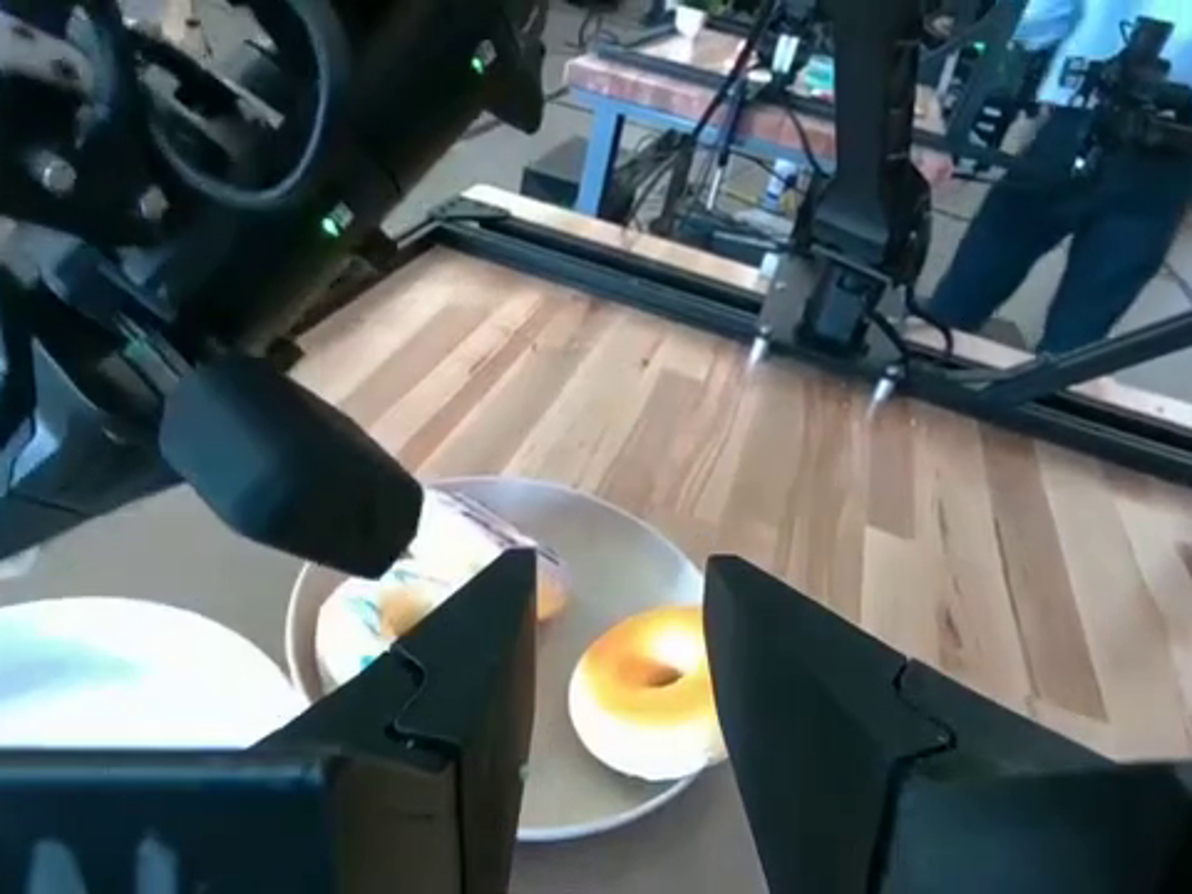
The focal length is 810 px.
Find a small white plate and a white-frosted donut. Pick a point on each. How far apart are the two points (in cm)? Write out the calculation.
Small white plate: pixel (88, 671), depth ≈ 32.8 cm
White-frosted donut: pixel (644, 716), depth ≈ 31.1 cm
Difference in the image plane ≈ 22.7 cm
Depth difference = 32.8 - 31.1 = 1.7 cm
Distance = √(difference in the image plane² + depth difference²) = √(22.7² + 1.7²) = 22.8 cm
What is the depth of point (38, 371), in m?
0.201
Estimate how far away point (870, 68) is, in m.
0.479
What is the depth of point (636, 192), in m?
2.207
